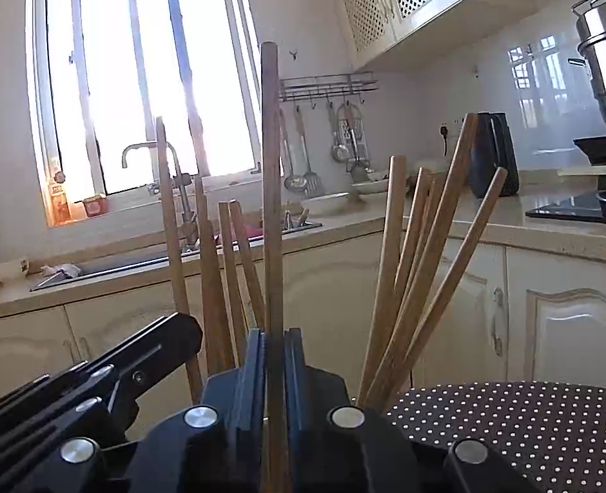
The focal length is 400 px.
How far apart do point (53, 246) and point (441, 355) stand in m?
1.368

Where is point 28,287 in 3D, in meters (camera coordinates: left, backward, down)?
(0.768, -0.924, 0.119)

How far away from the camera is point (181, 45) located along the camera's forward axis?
1457mm

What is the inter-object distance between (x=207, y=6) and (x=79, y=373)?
1776 millimetres

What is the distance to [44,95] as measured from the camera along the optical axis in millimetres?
1285

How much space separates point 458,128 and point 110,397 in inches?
64.78

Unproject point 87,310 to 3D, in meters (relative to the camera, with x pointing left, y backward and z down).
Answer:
(0.507, -0.838, 0.153)

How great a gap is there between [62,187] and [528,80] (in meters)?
1.723

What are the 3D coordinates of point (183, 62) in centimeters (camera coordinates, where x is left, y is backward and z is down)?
(48.5, -146.9, -76.3)

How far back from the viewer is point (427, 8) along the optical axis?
3.291 feet

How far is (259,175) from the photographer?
5.189ft

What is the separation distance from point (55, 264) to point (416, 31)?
1.507m

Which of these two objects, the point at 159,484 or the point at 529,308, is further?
the point at 529,308

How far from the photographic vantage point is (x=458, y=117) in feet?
4.852

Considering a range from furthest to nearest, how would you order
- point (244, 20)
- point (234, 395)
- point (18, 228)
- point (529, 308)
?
point (244, 20)
point (18, 228)
point (529, 308)
point (234, 395)

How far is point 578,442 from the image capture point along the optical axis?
0.228 metres

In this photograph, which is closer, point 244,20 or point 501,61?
point 501,61

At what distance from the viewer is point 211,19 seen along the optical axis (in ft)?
4.898

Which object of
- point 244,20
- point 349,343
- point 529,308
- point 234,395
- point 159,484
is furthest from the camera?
point 244,20

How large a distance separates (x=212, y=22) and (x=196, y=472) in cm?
178.8

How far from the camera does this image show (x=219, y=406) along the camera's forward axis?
0.084m

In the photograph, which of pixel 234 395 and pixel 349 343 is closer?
pixel 234 395

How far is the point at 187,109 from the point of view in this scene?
4.939 ft
